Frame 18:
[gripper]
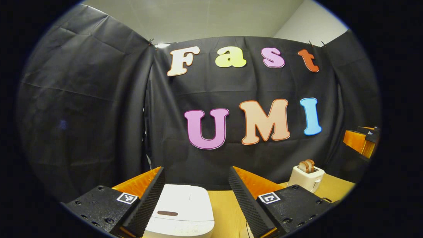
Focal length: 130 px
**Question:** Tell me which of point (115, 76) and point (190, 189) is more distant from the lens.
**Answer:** The more distant is point (115, 76).

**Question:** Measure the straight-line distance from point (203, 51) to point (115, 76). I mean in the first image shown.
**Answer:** That's roughly 26.6 in.

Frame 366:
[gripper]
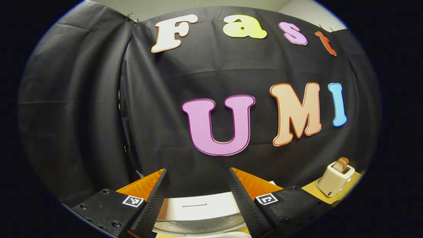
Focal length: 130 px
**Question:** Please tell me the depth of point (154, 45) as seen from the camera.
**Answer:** Maybe 19.3 in.

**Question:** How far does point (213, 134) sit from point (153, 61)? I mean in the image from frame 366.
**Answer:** About 19.3 in apart.

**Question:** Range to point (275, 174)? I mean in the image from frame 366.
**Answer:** That's 19.5 in.

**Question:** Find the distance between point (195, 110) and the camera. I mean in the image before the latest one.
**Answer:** The depth is 30.8 in.

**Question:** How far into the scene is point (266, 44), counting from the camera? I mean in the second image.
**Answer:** It's 17.3 in away.

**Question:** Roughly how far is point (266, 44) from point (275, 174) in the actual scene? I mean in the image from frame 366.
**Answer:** It's about 27.6 in.

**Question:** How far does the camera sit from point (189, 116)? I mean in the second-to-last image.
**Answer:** Close to 30.7 in.

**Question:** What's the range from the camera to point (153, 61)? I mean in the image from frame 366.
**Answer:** It's roughly 19.4 in from the lens.

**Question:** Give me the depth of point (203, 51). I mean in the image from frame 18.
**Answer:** Somewhere near 32.8 in.

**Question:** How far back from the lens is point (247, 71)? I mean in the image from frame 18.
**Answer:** It's about 29.3 in away.

